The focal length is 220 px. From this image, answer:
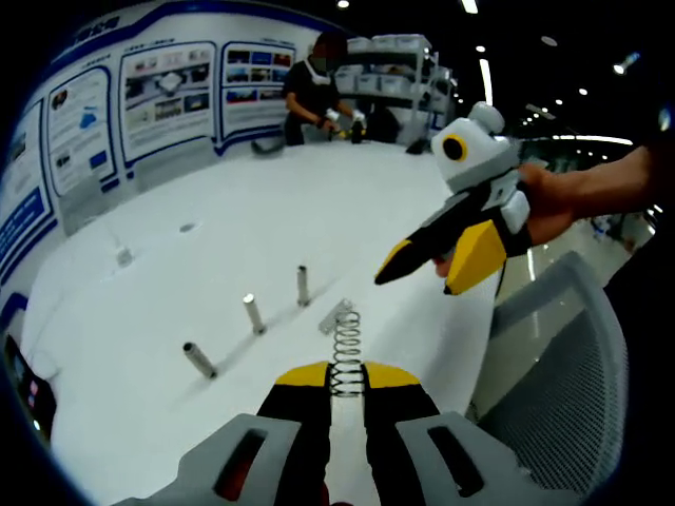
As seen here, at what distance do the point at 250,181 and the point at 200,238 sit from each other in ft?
1.156

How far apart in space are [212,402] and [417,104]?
2.373 meters

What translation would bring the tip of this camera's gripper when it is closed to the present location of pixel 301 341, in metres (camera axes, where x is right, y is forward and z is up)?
(-0.049, 0.123, -0.035)

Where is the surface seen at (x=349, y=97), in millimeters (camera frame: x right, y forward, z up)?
(101, 2193, 1937)

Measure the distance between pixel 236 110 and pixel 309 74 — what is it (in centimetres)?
105.7

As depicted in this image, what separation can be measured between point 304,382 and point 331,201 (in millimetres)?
503

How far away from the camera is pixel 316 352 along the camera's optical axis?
0.749 feet

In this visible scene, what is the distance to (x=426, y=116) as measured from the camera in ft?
7.342

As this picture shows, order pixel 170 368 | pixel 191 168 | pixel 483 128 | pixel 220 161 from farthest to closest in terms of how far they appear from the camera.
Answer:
1. pixel 220 161
2. pixel 191 168
3. pixel 170 368
4. pixel 483 128

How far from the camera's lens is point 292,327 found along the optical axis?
9.96 inches

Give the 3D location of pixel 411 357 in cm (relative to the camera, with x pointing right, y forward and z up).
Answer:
(7.9, 22.6, -11.2)

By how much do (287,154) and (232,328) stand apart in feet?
3.342

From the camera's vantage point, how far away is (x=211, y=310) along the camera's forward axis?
0.845ft

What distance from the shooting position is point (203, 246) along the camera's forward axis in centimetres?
36.9

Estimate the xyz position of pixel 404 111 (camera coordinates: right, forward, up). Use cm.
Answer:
(68.3, 197.6, 159.2)

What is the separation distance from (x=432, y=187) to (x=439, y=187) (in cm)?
3.6

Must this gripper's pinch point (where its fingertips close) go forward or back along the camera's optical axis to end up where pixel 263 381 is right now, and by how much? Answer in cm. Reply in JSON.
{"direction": "forward", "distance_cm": 7.8}

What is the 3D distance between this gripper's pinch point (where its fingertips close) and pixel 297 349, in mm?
132

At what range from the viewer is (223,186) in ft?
2.093

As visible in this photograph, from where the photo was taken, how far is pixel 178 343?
0.209 meters

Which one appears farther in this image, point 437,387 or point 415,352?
point 415,352

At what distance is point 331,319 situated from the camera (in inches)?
10.06

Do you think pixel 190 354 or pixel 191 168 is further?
pixel 191 168

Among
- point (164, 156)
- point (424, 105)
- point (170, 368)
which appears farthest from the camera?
point (424, 105)

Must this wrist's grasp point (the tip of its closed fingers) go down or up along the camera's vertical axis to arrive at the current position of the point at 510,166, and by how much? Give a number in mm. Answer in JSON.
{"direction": "up", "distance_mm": 140}

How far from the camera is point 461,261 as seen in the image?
0.348 ft
